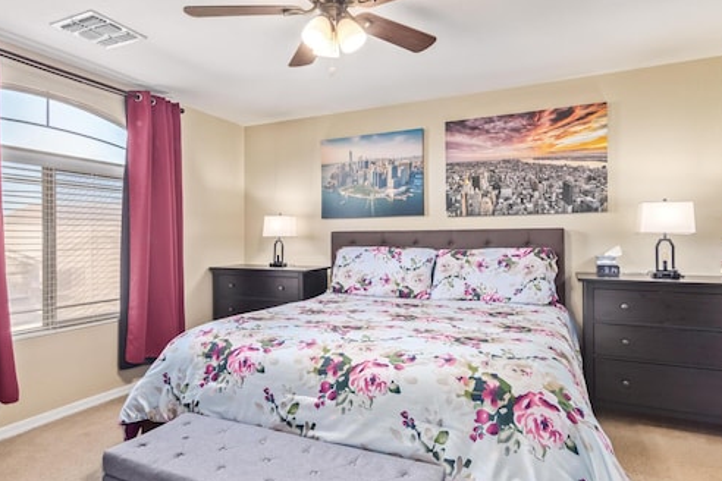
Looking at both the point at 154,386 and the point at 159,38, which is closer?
the point at 154,386

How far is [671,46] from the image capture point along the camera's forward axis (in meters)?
2.85

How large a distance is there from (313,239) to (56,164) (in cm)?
215

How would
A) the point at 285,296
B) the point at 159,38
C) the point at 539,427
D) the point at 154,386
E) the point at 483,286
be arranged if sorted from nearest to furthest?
the point at 539,427 → the point at 154,386 → the point at 159,38 → the point at 483,286 → the point at 285,296

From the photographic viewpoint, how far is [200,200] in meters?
4.03

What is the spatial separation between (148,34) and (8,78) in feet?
3.07

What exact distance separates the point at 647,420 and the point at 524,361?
188 centimetres

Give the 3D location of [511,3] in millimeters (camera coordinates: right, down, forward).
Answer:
(764, -1211, 2285)

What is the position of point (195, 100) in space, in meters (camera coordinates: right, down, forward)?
(-1.43, -1.21, 3.74)

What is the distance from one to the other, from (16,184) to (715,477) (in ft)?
13.6

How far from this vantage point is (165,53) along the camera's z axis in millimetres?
2787

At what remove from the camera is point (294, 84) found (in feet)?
11.1

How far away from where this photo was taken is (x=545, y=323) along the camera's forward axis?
2.32m

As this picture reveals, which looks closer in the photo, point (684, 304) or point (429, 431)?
point (429, 431)

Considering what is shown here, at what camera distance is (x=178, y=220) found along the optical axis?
3.62 m

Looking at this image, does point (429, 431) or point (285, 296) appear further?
point (285, 296)

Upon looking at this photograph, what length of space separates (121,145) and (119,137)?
69 mm

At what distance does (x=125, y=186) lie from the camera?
3271mm

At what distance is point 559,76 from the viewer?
3.34 metres

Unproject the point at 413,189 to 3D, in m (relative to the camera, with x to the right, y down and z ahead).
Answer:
(0.44, -0.44, 3.83)

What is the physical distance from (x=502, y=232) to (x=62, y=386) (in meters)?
3.33

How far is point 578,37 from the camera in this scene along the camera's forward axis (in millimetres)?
2688

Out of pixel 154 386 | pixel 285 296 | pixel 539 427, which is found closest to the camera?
pixel 539 427
